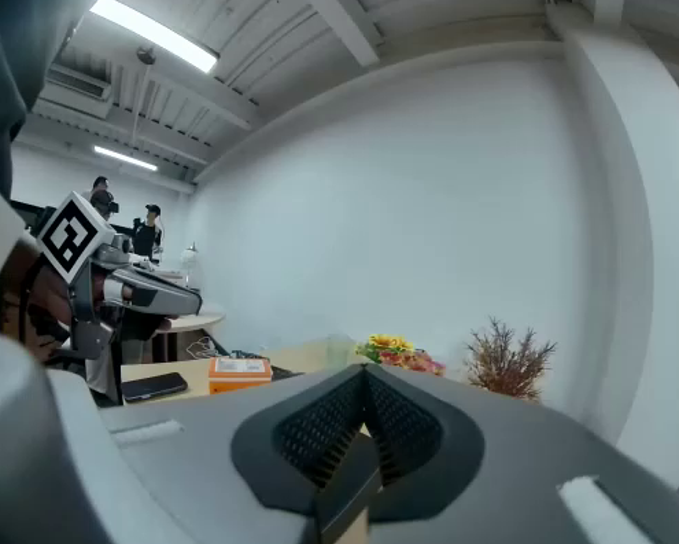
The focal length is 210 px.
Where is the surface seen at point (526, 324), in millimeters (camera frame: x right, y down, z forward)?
(758, 230, 640)

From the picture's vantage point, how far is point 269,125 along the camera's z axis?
191.6cm

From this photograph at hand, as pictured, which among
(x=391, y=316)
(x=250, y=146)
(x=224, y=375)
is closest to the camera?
(x=224, y=375)

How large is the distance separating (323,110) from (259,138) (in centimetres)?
96.4

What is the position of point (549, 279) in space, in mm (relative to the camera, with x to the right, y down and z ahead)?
(848, 40, 594)

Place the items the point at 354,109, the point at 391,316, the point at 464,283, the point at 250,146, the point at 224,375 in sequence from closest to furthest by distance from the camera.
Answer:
the point at 224,375
the point at 464,283
the point at 391,316
the point at 354,109
the point at 250,146

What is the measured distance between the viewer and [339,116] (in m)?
1.339

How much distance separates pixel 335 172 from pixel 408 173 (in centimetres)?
52.2

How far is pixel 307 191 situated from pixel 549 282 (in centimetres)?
153.0

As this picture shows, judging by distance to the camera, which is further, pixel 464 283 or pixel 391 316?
pixel 391 316

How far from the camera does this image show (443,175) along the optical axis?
0.889 meters

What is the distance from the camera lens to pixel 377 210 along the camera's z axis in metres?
1.104

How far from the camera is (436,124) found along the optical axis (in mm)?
911

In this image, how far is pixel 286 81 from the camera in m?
1.596

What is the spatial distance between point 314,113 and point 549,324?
2.132 meters

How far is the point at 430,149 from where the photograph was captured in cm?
93.5

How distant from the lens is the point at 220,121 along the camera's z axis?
2.282 metres

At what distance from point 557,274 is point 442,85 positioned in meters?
1.226

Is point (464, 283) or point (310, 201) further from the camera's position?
point (310, 201)

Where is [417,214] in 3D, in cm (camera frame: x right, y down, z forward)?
(38.8, -28.7, 96.4)

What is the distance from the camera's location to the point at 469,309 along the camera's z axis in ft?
2.594

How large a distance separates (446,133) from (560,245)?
790mm
